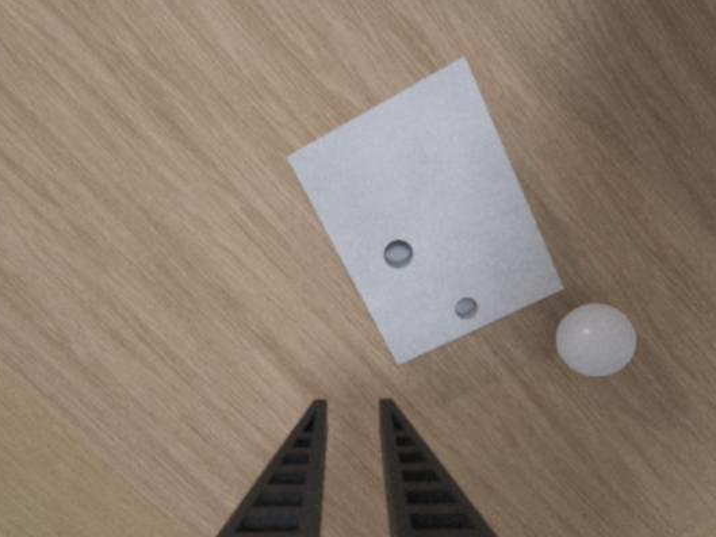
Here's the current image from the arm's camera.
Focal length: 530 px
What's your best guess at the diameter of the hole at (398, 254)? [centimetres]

2

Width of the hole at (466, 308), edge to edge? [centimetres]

2

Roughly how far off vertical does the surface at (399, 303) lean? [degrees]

90

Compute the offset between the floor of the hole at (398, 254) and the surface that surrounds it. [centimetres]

3

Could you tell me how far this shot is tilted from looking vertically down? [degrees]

12

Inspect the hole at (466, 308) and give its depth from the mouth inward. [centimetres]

2

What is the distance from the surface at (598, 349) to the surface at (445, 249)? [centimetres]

13

